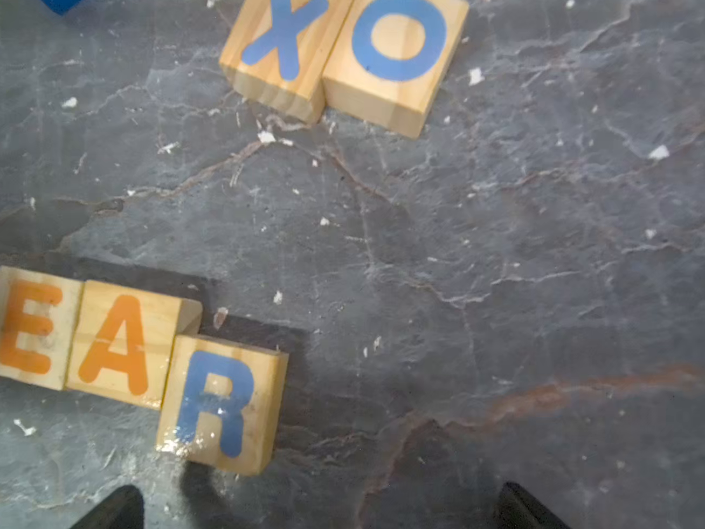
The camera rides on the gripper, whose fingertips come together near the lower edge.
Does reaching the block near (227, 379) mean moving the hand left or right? Relative to the end effector, the block near (227, 379) falls on the left.
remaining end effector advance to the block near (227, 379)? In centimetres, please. Along where the gripper points, the separation between its tips and the block near (227, 379) is 1.3 cm.
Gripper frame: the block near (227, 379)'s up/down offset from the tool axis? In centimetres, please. In end-effector coordinates, the vertical delta from the gripper's pointing axis to the block near (227, 379) is 3.1 cm up.
